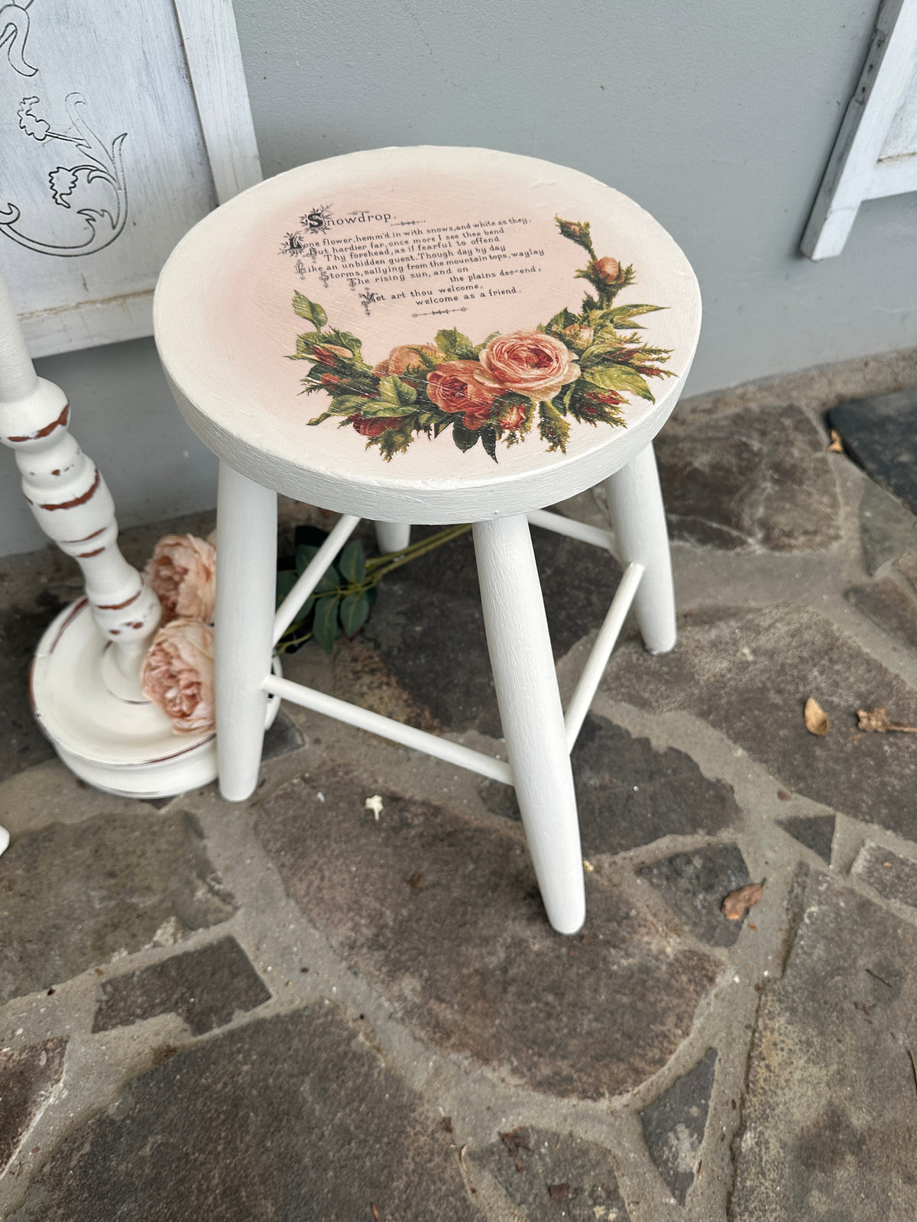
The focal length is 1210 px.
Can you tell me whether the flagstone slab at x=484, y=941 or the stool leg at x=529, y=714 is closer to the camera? the stool leg
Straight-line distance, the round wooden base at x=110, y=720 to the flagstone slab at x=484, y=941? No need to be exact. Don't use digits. three hundred twenty-five millimetres
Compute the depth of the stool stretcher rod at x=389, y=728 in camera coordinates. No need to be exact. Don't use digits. eight hundred four millimetres
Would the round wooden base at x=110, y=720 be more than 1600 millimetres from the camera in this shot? no
